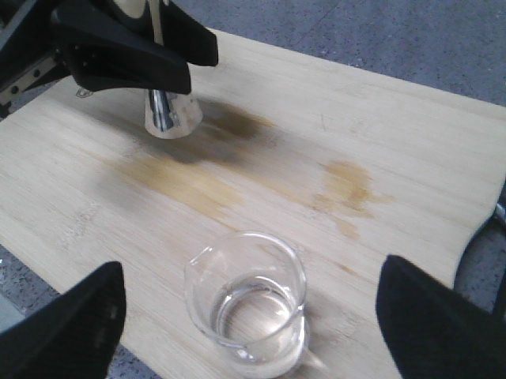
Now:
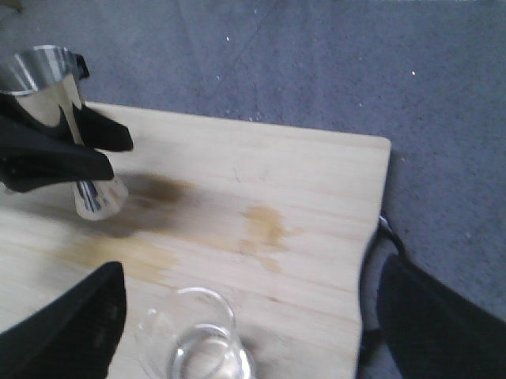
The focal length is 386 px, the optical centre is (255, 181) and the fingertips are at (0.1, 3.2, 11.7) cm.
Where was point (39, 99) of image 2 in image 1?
out of view
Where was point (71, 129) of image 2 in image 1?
[153, 25]
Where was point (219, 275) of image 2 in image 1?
[285, 227]
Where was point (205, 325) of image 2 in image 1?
[262, 277]
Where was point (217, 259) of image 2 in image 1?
[285, 209]
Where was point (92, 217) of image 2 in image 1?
[159, 135]
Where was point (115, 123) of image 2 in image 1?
[203, 28]
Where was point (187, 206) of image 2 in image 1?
[261, 145]
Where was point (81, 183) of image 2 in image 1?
[154, 94]
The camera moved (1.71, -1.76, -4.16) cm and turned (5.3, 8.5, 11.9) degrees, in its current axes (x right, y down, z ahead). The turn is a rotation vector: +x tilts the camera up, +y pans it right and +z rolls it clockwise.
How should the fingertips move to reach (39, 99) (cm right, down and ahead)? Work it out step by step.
In image 1: out of view, so can't triangulate
Depth: about 21.6 cm
Right of the camera = (x - centre x) * depth / focal length = (39 - 255) * 21.6 / 386 = -12.1 cm
Down from the camera = (y - centre y) * depth / focal length = (99 - 181) * 21.6 / 386 = -4.6 cm
From the fingertips = (right, down, depth) - fingertips = (-12.1, -4.6, 21.6) - (0.1, 3.2, 11.7) = (-12.2, -7.8, 9.9) cm
Is that point where the fingertips would close? no
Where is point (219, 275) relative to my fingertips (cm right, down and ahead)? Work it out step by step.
In image 1: (285, 227)
Lens distortion: small
Without the rotation = (285, 227) rotated by (-5.3, -8.5, -11.9) degrees = (241, 262)
Shift in x = 241 - 219 = 22 px
Pixels from centre = 241 - 255 = -14 px
Depth = (focal length * move right - pixels from centre * move ahead) / shift = (386 * 1.71 - (-14) * (-4.16)) / 22 = (660.06 - 58.24) / 22 = 601.82 / 22 = 27.4 cm
Right of the camera = (x - centre x) * depth / focal length = (219 - 255) * 27.4 / 386 = -2.6 cm
Down from the camera = (y - centre y) * depth / focal length = (275 - 181) * 27.4 / 386 = 6.7 cm
From the fingertips = (right, down, depth) - fingertips = (-2.6, 6.7, 27.4) - (0.1, 3.2, 11.7) = (-2.7, 3.5, 15.7) cm
Is that point where the fingertips would close? no
